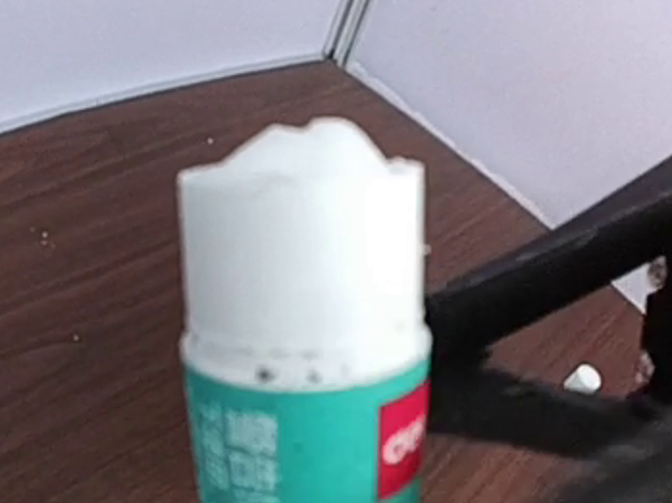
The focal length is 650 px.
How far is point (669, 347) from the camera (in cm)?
11.0
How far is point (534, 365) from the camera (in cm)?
51.8
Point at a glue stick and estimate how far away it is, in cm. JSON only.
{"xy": [307, 338], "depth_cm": 4.9}
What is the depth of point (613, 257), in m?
0.093
